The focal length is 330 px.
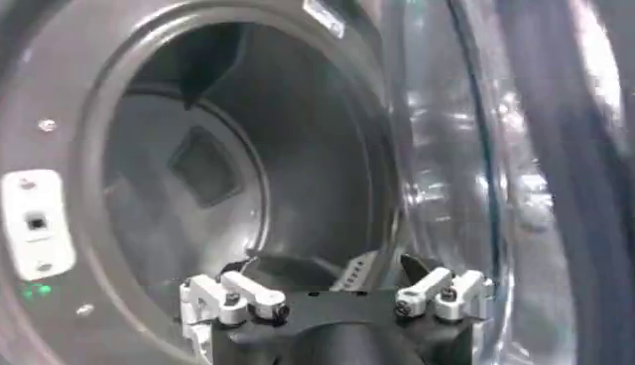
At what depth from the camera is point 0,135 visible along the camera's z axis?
245 millimetres
